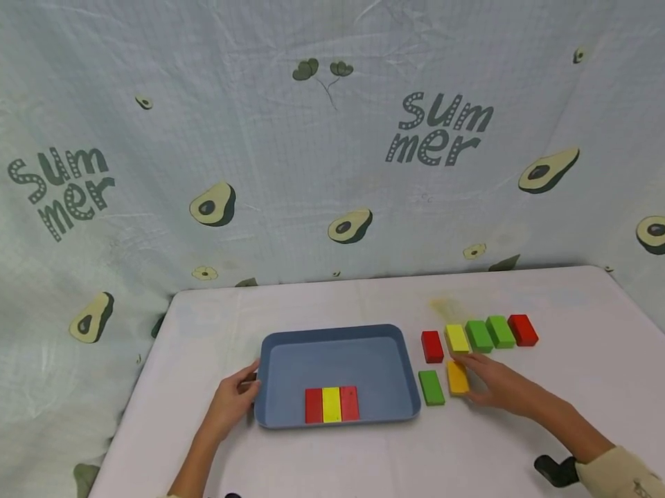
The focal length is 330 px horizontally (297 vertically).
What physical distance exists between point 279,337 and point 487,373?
37.4 cm

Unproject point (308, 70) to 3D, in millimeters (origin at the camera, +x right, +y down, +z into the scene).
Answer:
(-34, -283, 472)

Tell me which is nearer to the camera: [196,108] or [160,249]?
[196,108]

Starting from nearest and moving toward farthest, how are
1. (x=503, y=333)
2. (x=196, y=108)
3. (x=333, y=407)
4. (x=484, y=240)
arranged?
1. (x=196, y=108)
2. (x=333, y=407)
3. (x=503, y=333)
4. (x=484, y=240)

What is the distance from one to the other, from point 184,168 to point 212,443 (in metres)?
0.47

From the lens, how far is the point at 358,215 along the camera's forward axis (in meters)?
0.67

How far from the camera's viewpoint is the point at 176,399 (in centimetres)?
57.7

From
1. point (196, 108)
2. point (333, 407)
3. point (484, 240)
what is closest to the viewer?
point (196, 108)

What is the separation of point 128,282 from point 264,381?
33.3 cm

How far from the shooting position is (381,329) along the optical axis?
2.234 ft

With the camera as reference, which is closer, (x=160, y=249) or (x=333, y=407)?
(x=333, y=407)

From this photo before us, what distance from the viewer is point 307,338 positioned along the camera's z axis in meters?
0.67

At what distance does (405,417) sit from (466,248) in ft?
1.35

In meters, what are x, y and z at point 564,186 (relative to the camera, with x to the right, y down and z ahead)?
(0.443, -0.133, 0.657)

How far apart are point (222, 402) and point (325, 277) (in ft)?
1.25

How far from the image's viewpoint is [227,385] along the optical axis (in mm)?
527

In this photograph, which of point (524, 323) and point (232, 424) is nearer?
point (232, 424)

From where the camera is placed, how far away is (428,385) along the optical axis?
22.83 inches

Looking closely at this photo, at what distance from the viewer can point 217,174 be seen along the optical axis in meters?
0.56

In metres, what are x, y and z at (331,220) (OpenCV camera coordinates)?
(-0.003, -0.065, 0.670)

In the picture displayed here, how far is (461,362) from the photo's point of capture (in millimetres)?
577

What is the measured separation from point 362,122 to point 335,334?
44.2 centimetres

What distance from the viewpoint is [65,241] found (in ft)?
1.54
